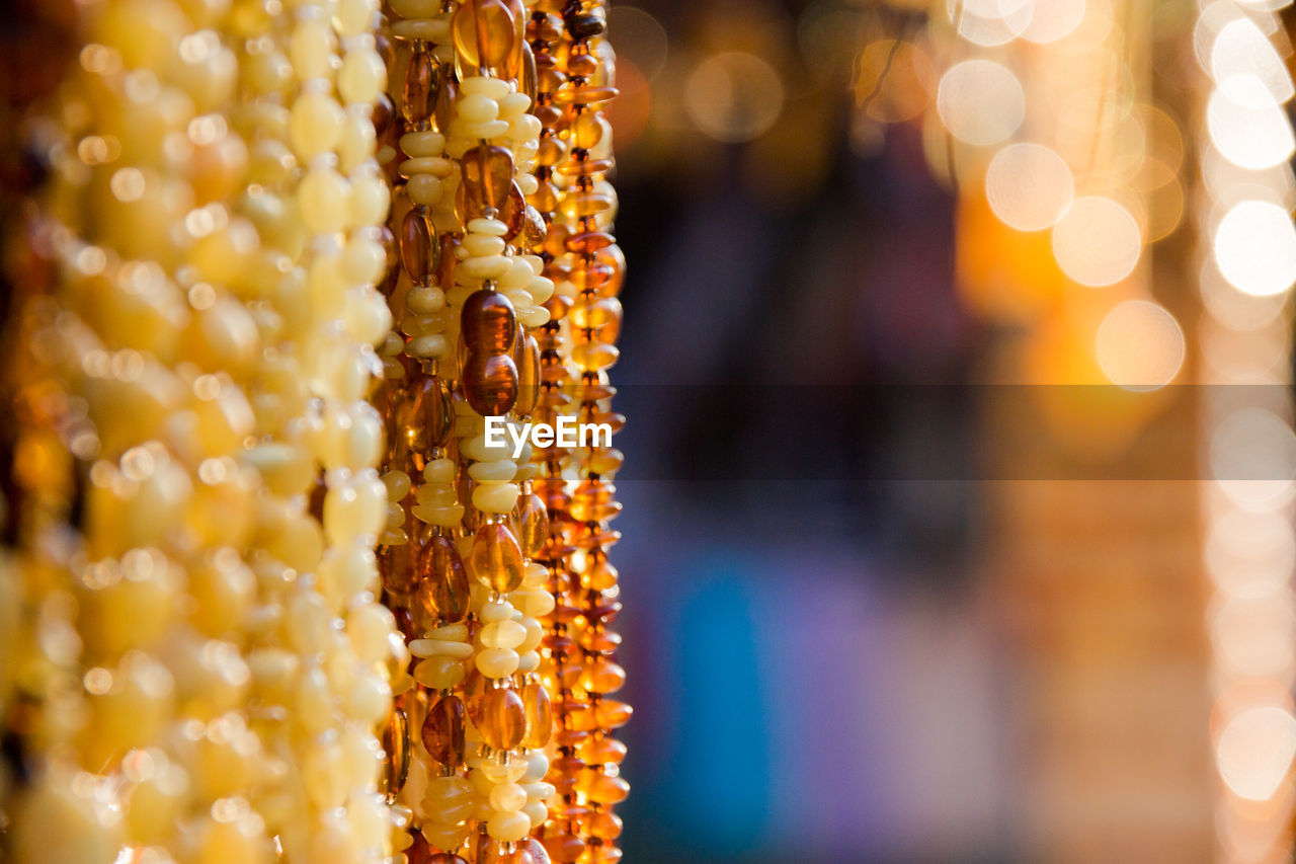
which of point column 359, row 346 and point column 578, row 203 does the camera see from farther away
Answer:
point column 578, row 203
Tell me the distance from the camera to the polished bead at column 442, row 581. (in cm) Roughly is fine. Digits only.
Answer:
28
What's the z-distance of point column 197, row 231 from the camera (cm)? Roughly is fine. Digits only.
Answer:
25
Looking at this photo, what's the depth of point column 482, row 634 (cm)? Roughly is fine. Digits only.
Answer:
28
Estimate the distance that separates the polished bead at column 442, row 581 and point column 197, row 231. (in cm) Roughly is fine. Digits only.
Answer:
7
Can you estimate how far point column 482, row 634 is from point column 359, row 346 (cm)? Roughly is fine. Digits only.
Answer:
5
